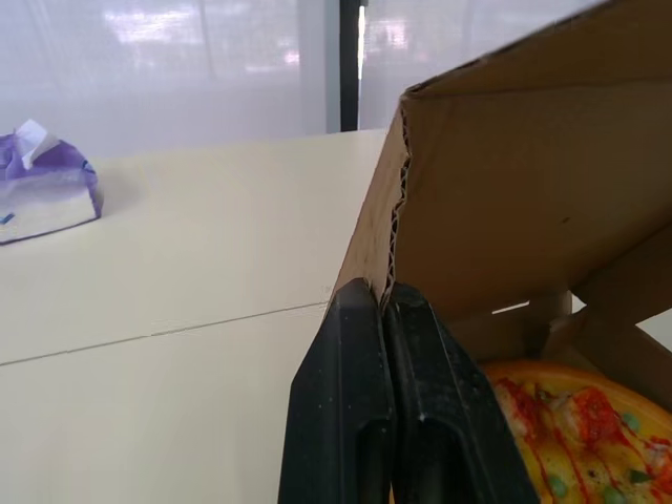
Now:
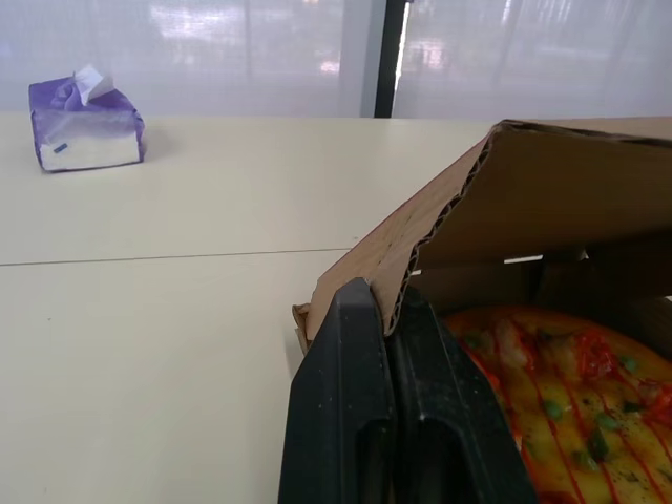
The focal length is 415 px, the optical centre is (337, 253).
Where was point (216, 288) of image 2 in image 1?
[194, 375]
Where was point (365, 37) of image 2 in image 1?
[322, 31]
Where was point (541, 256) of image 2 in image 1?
[528, 302]
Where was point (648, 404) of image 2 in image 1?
[655, 474]
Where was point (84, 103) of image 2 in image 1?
[27, 167]
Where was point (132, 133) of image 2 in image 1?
[85, 191]
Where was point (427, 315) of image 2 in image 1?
on the gripper
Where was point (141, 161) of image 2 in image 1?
[98, 216]
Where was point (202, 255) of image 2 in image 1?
[175, 333]
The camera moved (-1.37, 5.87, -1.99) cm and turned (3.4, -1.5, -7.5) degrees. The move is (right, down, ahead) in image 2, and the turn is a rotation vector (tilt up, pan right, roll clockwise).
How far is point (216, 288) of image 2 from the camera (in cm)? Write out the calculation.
Match in image 1: (194, 375)
Lens distortion: small
With the camera's turn undone = (194, 375) rotated by (-3.4, 1.5, 7.5) degrees = (187, 382)
Shift in y = 382 − 288 = 94 px
Pixels from centre = 382 − 253 = 129 px
Depth = (focal length × move down − pixels from centre × move ahead) ÷ shift = (415 × 5.87 − 129 × (-1.99)) ÷ 94 = (2436.05 − (-256.71)) ÷ 94 = 2692.76 ÷ 94 = 28.6 cm
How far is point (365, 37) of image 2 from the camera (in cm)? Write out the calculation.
Match in image 1: (322, 31)
Lens distortion: small
With the camera's turn undone = (322, 31) rotated by (-3.4, 1.5, 7.5) degrees = (360, 62)
Shift in y = 62 − 37 = 25 px
Pixels from centre = 62 − 253 = -191 px
Depth = (focal length × move down − pixels from centre × move ahead) ÷ shift = (415 × 5.87 − (-191) × (-1.99)) ÷ 25 = (2436.05 − 380.09) ÷ 25 = 2055.96 ÷ 25 = 82.2 cm
